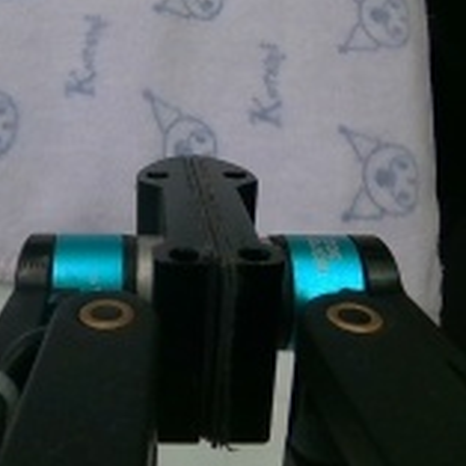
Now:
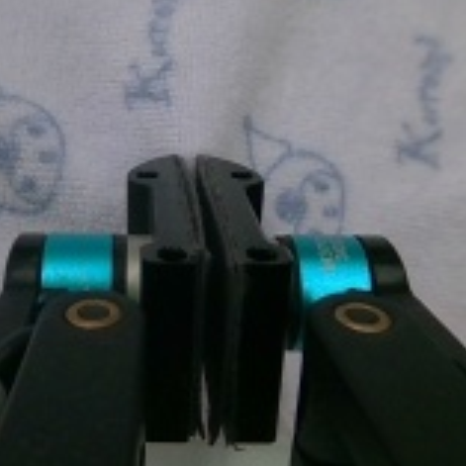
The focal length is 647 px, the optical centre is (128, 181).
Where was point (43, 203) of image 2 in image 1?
[1, 151]
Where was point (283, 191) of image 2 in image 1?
[178, 142]
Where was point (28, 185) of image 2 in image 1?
out of view
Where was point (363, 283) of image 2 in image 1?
on the gripper
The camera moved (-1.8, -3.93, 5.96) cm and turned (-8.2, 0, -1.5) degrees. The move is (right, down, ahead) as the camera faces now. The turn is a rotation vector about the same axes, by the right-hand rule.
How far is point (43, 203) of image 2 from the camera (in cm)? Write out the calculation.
In image 1: (1, 151)
Lens distortion: small
With the camera's turn undone = (1, 151) rotated by (8.2, 0, 1.5) degrees = (1, 54)
Disparity in y = 54 - 203 = -149 px
Pixels from centre = 54 - 181 = -127 px
Depth = (focal length * move down - pixels from centre * move ahead) / disparity = (647 * (-3.93) - (-127) * 5.96) / (-149) = (-2542.71 - (-756.92)) / (-149) = -1785.79 / (-149) = 12.0 cm
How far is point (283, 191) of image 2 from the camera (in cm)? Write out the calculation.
In image 1: (178, 142)
Lens distortion: small
With the camera's turn undone = (178, 142) rotated by (8.2, 0, 1.5) degrees = (181, 49)
Disparity in y = 49 - 191 = -142 px
Pixels from centre = 49 - 181 = -132 px
Depth = (focal length * move down - pixels from centre * move ahead) / disparity = (647 * (-3.93) - (-132) * 5.96) / (-142) = (-2542.71 - (-786.72)) / (-142) = -1755.99 / (-142) = 12.4 cm
